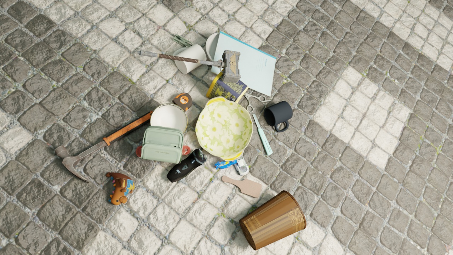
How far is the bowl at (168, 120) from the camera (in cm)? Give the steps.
Opposite edges: (151, 115), (187, 123)
Real span parallel to the image plane ≈ 12.2 cm
Span in the image = √((187 − 151)² + (123 − 115)²) = 37 px
Focal length ≈ 320 px
Distance = focal length × real span / span in the image = 320 × 12.2 / 37 = 105.5 cm
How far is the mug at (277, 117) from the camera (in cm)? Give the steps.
Opposite edges: (266, 122), (292, 111)
Real span parallel to the image plane ≈ 10.3 cm
Span in the image = √((292 − 266)² + (122 − 111)²) = 28 px
Distance = focal length × real span / span in the image = 320 × 10.3 / 28 = 117.7 cm
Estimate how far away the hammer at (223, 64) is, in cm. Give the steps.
Opposite edges: (137, 53), (237, 64)
Real span parallel to the image plane ≈ 31.6 cm
Span in the image = √((237 − 137)² + (64 − 53)²) = 101 px
Distance = focal length × real span / span in the image = 320 × 31.6 / 101 = 100.1 cm
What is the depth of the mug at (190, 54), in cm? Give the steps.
Opposite edges: (176, 66), (203, 49)
Real span parallel to the image plane ≈ 11.6 cm
Span in the image = √((203 − 176)² + (66 − 49)²) = 32 px
Distance = focal length × real span / span in the image = 320 × 11.6 / 32 = 116.0 cm
